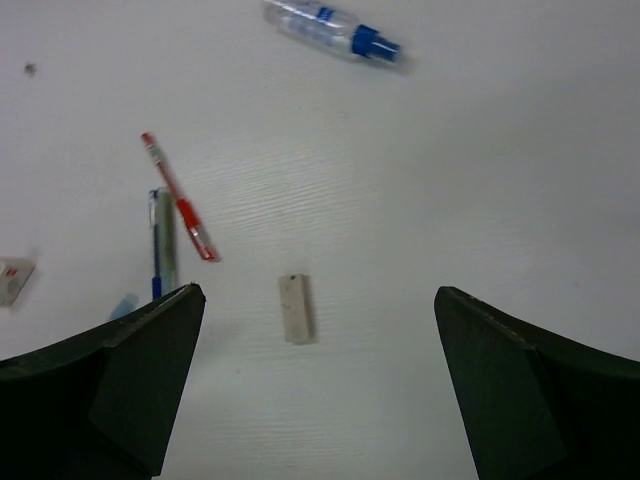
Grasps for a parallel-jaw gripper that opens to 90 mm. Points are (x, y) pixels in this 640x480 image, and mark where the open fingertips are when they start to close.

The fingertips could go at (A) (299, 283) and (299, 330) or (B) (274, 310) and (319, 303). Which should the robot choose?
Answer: B

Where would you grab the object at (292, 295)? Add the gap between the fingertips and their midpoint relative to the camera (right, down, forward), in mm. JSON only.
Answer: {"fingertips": [[272, 310], [321, 303]], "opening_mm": 43, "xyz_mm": [-16, 57, 325]}

